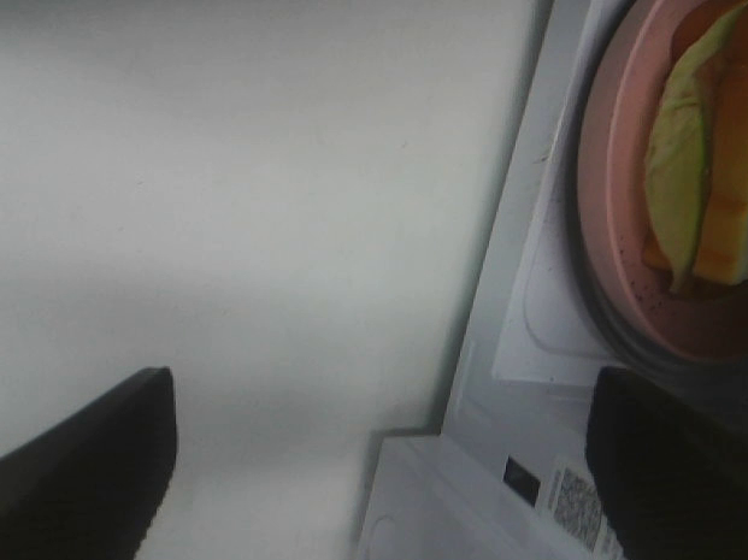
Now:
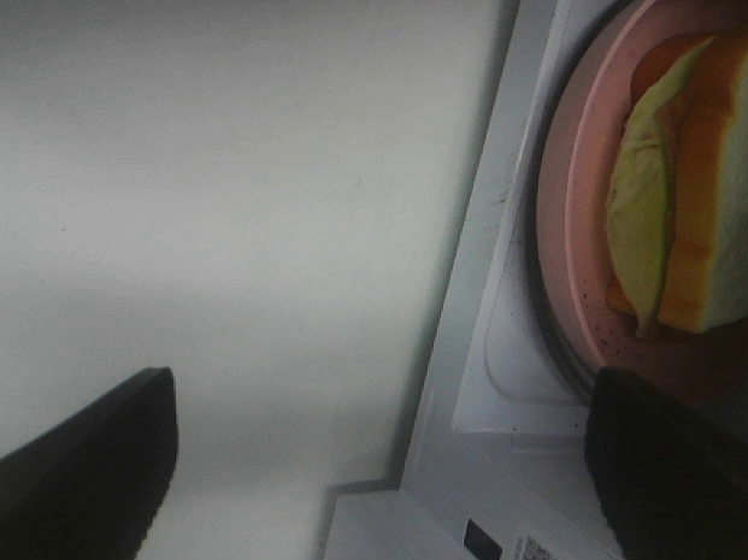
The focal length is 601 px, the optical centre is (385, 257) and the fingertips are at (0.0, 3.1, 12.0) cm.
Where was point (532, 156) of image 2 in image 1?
[573, 117]
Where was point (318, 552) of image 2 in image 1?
[364, 493]
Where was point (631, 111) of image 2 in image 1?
[671, 70]
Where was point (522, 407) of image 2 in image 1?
[558, 359]
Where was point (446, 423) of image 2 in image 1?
[486, 371]
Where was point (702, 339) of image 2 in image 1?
[736, 292]
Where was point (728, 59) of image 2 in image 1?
out of view
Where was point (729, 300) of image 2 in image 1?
out of view
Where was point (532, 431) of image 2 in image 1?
[569, 382]
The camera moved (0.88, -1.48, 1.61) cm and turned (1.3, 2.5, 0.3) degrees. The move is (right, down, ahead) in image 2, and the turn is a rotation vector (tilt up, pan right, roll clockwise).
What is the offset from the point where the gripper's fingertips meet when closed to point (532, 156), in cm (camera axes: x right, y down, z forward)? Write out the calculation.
In image 1: (573, 117)
Lens distortion: small
With the camera's turn undone = (573, 117) rotated by (-1.3, -2.5, -0.3) degrees = (543, 132)
Parallax in y = 132 - 156 = -24 px
Pixels from centre = 132 - 257 = -125 px
Depth = (focal length * move down - pixels from centre * move ahead) / parallax = (601 * (-1.48) - (-125) * 1.61) / (-24) = (-889.48 - (-201.25)) / (-24) = -688.23 / (-24) = 28.7 cm
Right of the camera = (x - centre x) * depth / focal length = (532 - 385) * 28.7 / 601 = 7.0 cm
Down from the camera = (y - centre y) * depth / focal length = (156 - 257) * 28.7 / 601 = -4.8 cm
Offset = (right, down, depth) - fingertips = (7.0, -4.8, 28.7) - (0.0, 3.1, 12.0) = (7.0, -7.9, 16.7) cm
If I closed now, would that point be between the fingertips? no
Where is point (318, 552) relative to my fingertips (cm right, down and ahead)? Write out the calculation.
In image 1: (364, 493)
Lens distortion: small
With the camera's turn undone = (364, 493) rotated by (-1.3, -2.5, -0.3) degrees = (339, 510)
Parallax in y = 510 - 552 = -42 px
Pixels from centre = 510 - 257 = 253 px
Depth = (focal length * move down - pixels from centre * move ahead) / parallax = (601 * (-1.48) - 253 * 1.61) / (-42) = (-889.48 - 407.33) / (-42) = -1296.81 / (-42) = 30.9 cm
Right of the camera: about -3.4 cm
Down from the camera: about 15.0 cm
Offset = (right, down, depth) - fingertips = (-3.4, 15.0, 30.9) - (0.0, 3.1, 12.0) = (-3.4, 11.9, 18.9) cm
If I closed now, would that point be between the fingertips? no
